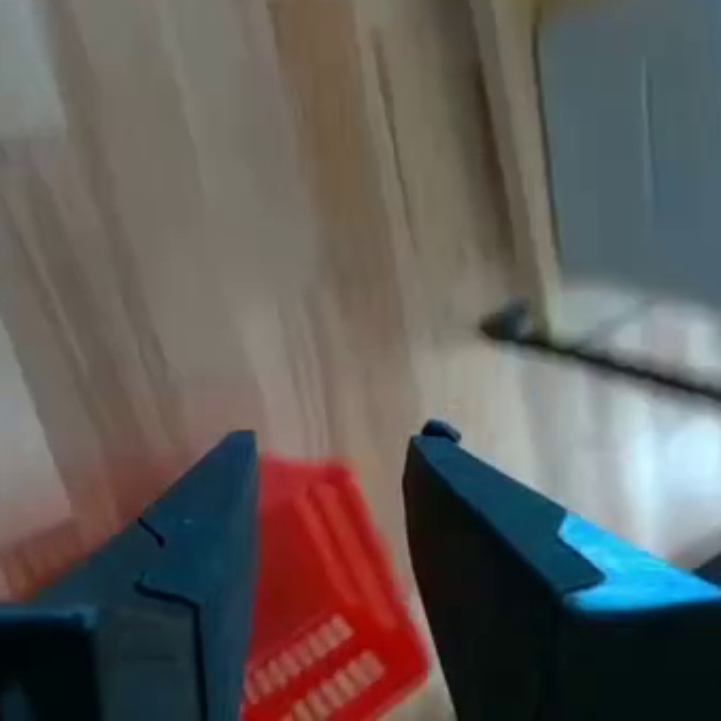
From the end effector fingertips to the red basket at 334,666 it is 226 mm.
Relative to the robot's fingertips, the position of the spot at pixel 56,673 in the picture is lower.
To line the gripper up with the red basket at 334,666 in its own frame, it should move 18 mm right and 181 mm down.
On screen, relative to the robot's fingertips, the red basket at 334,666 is lower.
